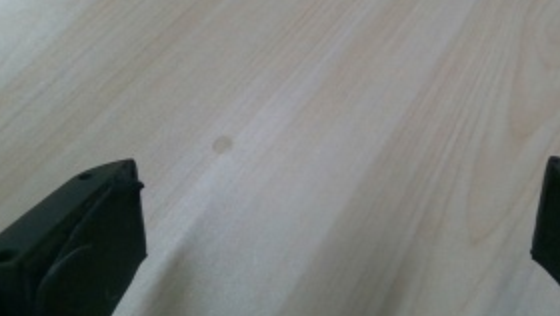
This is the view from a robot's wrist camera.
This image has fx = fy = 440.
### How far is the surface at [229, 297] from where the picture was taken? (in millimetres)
About 119 millimetres from the camera.

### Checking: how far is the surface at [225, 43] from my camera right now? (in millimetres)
That's 156 millimetres.

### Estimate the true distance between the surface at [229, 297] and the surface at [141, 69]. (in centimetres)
Just about 8.1 centimetres.

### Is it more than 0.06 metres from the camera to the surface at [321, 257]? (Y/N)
Y

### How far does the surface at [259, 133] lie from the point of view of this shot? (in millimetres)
141 millimetres.

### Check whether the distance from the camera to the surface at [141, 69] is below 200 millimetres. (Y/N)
Y

